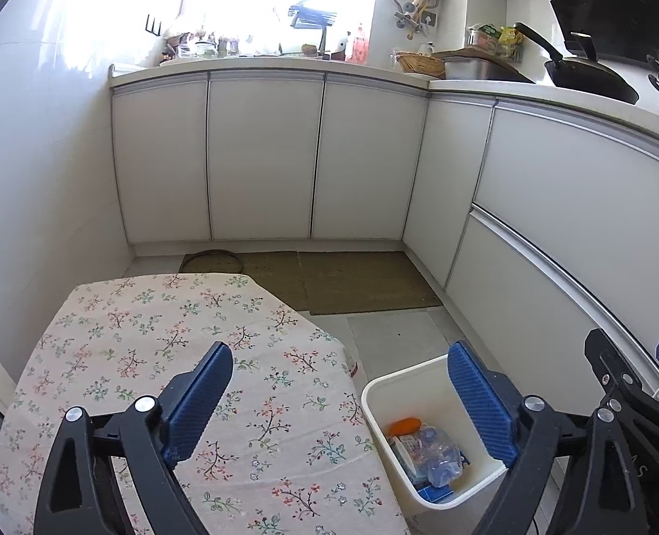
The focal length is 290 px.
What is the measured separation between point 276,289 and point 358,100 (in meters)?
0.732

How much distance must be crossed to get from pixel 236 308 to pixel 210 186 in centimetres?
64.7

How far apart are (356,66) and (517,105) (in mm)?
551

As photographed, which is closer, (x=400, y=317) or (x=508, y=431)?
(x=508, y=431)

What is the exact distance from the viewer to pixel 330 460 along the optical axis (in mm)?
286

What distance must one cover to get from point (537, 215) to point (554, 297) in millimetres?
185

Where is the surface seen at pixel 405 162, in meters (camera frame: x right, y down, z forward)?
(0.295, -0.413, 1.042)

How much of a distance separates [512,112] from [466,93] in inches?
8.76

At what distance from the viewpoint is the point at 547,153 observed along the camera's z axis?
456 mm

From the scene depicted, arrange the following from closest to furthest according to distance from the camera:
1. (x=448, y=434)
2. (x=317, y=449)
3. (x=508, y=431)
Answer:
(x=508, y=431) → (x=317, y=449) → (x=448, y=434)

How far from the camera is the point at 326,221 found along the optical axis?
3.704 feet

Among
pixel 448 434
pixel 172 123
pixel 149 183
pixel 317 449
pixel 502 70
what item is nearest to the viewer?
pixel 317 449

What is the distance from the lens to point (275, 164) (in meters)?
0.967

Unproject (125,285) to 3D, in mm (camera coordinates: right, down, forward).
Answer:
(-435, 38, 495)

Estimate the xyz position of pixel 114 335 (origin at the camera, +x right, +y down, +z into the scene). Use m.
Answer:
(-0.378, 0.118, 0.388)

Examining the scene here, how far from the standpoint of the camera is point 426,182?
1.003 m

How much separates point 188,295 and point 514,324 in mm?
736

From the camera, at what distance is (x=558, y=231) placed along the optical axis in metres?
0.454

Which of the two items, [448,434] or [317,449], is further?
[448,434]

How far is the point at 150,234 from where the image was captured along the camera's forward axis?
1.008 meters

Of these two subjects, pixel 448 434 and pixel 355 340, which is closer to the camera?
pixel 448 434

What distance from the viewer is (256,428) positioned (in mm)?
315

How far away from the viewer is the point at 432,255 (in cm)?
99.2
